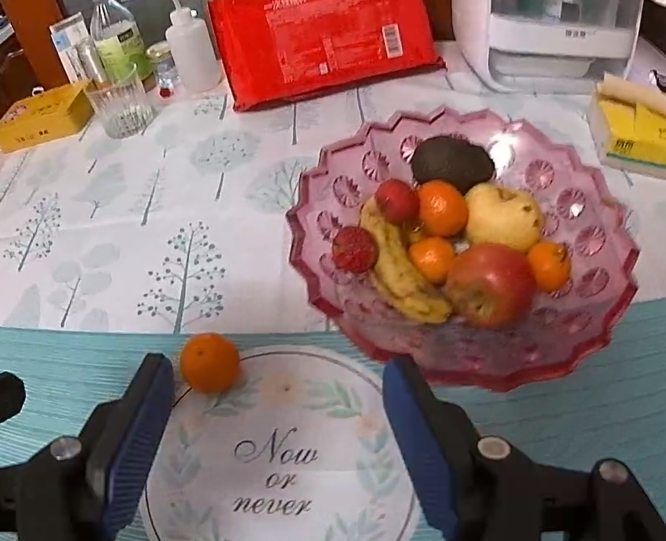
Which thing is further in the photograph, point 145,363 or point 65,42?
point 65,42

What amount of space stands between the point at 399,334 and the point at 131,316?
0.781ft

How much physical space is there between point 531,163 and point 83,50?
667 millimetres

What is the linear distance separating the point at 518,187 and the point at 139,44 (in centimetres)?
57.6

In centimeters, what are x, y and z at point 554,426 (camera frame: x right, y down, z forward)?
(16.5, 11.4, 27.7)

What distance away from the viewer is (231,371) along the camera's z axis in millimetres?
306

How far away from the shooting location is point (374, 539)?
0.25 metres

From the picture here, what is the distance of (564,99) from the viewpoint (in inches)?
20.05

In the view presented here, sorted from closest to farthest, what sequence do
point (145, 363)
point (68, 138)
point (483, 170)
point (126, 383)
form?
point (145, 363), point (126, 383), point (483, 170), point (68, 138)

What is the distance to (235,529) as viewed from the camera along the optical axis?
25.4 cm

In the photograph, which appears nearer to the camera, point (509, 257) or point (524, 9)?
point (509, 257)

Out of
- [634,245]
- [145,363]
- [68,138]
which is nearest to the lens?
[145,363]

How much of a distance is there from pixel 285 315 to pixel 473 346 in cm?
15.1

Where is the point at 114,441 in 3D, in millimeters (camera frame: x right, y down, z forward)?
(-42, 35, 75)

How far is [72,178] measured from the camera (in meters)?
0.50

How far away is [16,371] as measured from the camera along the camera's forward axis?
0.33 m

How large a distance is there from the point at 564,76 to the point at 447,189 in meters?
0.36

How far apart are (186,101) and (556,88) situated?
0.54 metres

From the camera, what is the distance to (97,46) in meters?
0.54

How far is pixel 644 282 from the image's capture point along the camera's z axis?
0.34 m

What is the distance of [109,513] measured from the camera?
62mm

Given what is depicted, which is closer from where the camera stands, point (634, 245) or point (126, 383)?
point (634, 245)

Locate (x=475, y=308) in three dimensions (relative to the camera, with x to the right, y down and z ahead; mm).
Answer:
(101, 27, 297)
